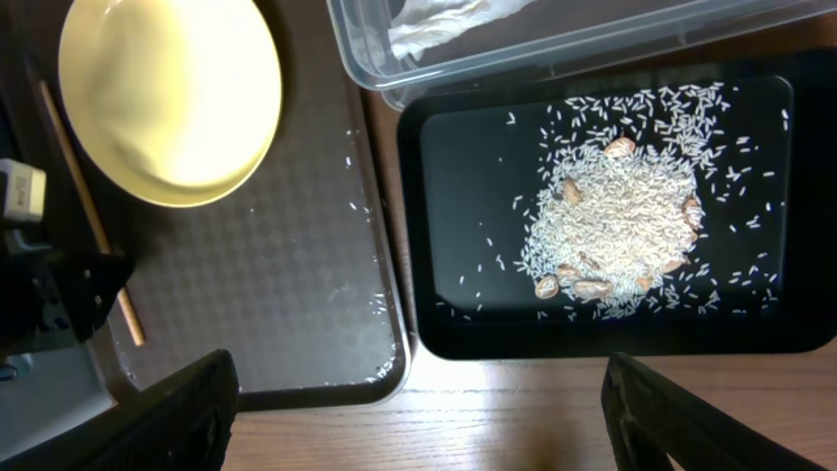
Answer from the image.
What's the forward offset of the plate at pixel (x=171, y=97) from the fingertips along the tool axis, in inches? 11.0
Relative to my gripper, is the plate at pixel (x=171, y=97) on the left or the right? left
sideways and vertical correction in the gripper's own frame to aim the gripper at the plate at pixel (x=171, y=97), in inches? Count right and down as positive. [-7.7, -1.2]
